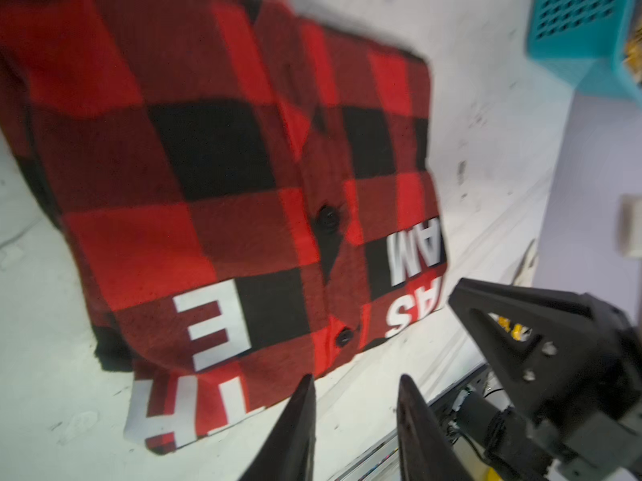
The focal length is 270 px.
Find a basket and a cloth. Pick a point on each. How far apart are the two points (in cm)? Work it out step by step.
Basket: at (578, 31), depth ≈ 30.1 cm
Cloth: at (214, 131), depth ≈ 11.4 cm
Difference across the image ≈ 35.1 cm
Depth difference = 30.1 − 11.4 = 18.7 cm
Total distance = √(difference across the image² + depth difference²) = √(35.1² + 18.7²) = 39.8 cm
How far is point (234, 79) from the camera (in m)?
0.12
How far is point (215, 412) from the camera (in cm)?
13.4
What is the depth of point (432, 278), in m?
0.23
